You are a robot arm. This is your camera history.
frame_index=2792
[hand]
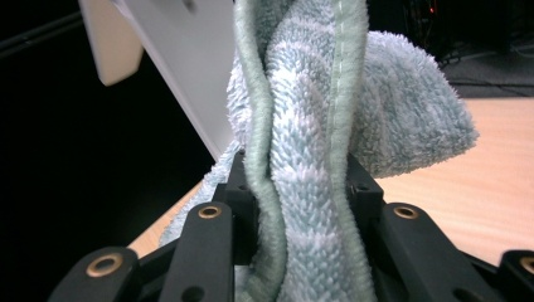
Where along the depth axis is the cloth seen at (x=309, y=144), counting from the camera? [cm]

Roughly 6.9 centimetres

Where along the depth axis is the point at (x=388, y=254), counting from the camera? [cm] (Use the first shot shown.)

Roughly 6.3 centimetres

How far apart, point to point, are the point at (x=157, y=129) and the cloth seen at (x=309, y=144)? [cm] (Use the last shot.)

Roughly 117.4 centimetres

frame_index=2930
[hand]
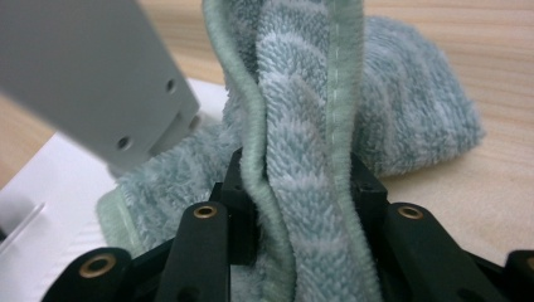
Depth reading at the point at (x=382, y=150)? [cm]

Roughly 8.8 centimetres

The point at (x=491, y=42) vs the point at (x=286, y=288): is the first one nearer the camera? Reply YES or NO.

NO

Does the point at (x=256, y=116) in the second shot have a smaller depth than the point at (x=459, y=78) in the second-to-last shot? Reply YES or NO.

YES

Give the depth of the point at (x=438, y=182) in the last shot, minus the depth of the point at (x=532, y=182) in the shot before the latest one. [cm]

-17.0 centimetres

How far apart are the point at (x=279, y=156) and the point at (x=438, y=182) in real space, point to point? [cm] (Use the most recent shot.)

Roughly 7.7 centimetres

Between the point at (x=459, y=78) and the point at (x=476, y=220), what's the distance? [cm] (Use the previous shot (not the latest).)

Roughly 160.1 centimetres

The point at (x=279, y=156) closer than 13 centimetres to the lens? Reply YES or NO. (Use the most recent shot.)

YES

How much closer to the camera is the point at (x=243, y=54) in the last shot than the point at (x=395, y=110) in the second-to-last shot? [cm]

3.4 centimetres

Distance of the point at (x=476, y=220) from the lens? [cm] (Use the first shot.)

Roughly 26.7 centimetres

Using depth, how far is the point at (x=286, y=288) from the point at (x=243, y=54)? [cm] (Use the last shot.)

Roughly 6.3 centimetres

